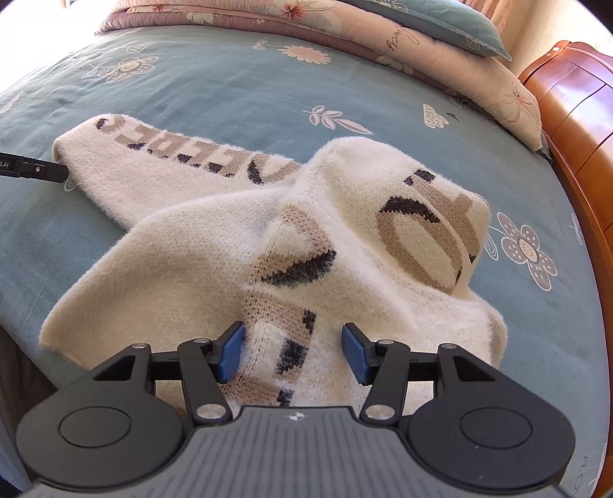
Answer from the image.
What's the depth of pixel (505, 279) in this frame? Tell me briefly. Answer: Pixel (505, 279) is at a depth of 320 mm.
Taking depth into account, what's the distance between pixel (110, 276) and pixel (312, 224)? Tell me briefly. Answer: As the crow flies, pixel (110, 276) to pixel (312, 224) is 134 mm.
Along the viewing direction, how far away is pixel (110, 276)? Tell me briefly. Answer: In this image, the depth of pixel (110, 276) is roughly 152 mm.
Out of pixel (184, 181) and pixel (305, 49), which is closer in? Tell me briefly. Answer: Of pixel (184, 181) and pixel (305, 49), the shallower in depth is pixel (184, 181).
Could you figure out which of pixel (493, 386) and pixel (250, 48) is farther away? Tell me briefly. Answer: Of pixel (493, 386) and pixel (250, 48), the one sitting further away is pixel (250, 48).
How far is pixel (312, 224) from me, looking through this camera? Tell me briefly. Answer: Measured from the camera, pixel (312, 224) is 180 mm away.
